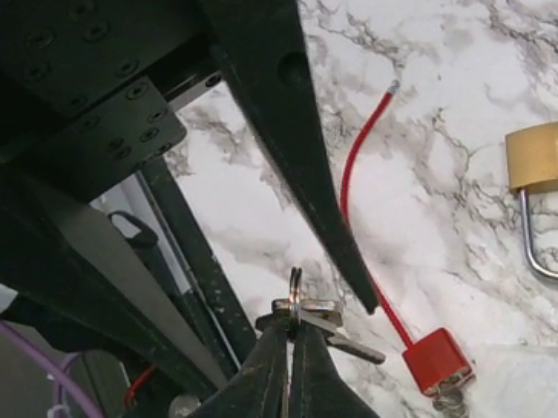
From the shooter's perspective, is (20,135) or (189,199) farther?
(189,199)

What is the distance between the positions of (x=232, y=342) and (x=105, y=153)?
1.083 feet

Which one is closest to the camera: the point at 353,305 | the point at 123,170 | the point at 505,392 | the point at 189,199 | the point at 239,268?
the point at 123,170

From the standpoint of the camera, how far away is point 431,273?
0.412 metres

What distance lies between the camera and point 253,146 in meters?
0.562

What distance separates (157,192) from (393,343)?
303 millimetres

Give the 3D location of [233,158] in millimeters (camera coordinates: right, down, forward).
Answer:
(-41, -46, 569)

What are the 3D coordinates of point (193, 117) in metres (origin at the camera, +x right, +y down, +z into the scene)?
(-0.085, -0.092, 0.627)

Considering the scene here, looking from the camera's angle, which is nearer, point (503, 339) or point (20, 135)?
point (20, 135)

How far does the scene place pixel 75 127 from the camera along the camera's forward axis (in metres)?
0.152

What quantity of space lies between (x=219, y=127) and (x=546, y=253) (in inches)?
13.24

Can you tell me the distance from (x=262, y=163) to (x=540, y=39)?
249mm

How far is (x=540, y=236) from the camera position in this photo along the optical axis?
387mm

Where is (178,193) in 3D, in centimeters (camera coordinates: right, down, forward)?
(-9.5, -1.4, 58.7)

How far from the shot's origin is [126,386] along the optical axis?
50.0 centimetres

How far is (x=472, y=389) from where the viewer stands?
0.360 meters

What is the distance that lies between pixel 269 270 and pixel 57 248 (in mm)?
354

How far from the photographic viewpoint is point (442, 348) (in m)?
0.363

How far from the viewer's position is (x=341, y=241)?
0.525ft

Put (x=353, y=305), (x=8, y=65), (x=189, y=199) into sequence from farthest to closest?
(x=189, y=199) > (x=353, y=305) > (x=8, y=65)

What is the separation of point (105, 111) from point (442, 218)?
0.320 metres

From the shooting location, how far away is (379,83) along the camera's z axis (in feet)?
1.719
